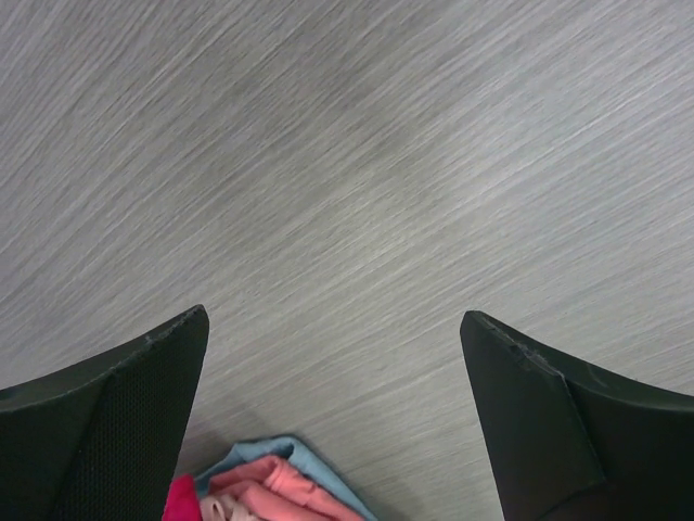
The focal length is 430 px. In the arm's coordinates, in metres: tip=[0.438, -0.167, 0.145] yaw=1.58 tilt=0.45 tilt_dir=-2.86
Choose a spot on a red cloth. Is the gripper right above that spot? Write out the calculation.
Red cloth: at (179, 494)
Going straight down, the gripper lands at: (366, 203)
Gap right in the picture ≈ -0.143 m
Gap up in the picture ≈ -0.238 m
Picture right, in the arm's axes = (cos(yaw), sin(yaw)) = (cos(1.58), sin(1.58)) = (-0.009, 1.000)
Picture up, in the arm's axes = (-sin(yaw), cos(yaw)) = (-1.000, -0.009)
Move = gap right × picture right + gap up × picture up = -0.143 × (-0.009, 1.000) + (-0.238) × (-1.000, -0.009) = (0.239, -0.141) m
New position = tip + move = (0.438, -0.167) + (0.239, -0.141) = (0.677, -0.308) m
Distance to move = √(0.239² + (-0.141)²) = 0.277 m
Lined up (within 0.02 m)? 0.277 ≥ 0.02, so no
